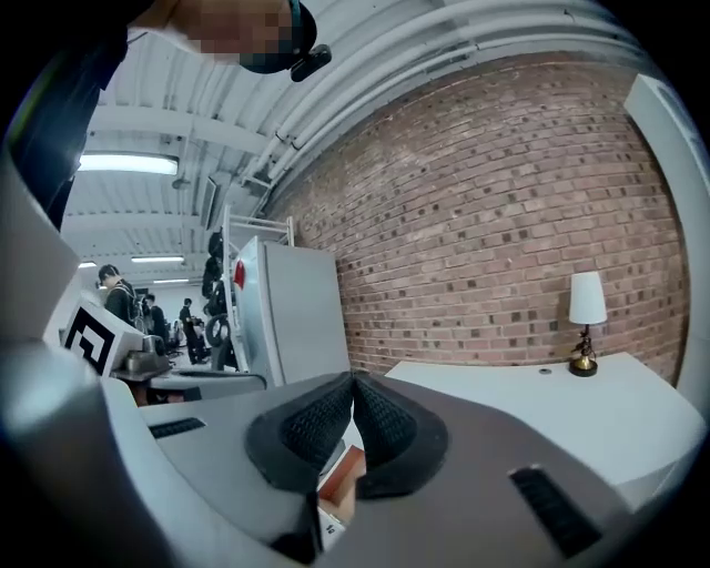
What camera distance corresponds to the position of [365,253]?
1.059 m

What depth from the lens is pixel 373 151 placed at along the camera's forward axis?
3.191ft

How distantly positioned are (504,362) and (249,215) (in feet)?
9.683

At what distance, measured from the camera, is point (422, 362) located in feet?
2.779

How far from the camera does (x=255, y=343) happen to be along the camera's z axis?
31.01 inches

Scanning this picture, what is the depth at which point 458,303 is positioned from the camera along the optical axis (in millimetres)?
731

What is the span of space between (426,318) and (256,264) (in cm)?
88.7

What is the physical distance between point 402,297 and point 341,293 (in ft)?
1.532

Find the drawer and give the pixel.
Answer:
(340, 476)

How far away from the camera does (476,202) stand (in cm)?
64.5

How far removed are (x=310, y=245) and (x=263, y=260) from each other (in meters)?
0.715

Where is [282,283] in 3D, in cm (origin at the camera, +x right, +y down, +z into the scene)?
(-37.7, -0.4, 80.7)

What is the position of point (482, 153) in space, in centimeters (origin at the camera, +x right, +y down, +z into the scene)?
(62.4, -65.1, 58.5)

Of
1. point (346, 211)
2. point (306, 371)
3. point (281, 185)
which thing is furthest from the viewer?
point (281, 185)

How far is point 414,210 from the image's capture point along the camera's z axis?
2.769 feet

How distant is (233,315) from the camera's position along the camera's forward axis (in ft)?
3.311

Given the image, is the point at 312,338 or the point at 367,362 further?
the point at 367,362

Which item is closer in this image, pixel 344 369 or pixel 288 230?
pixel 344 369
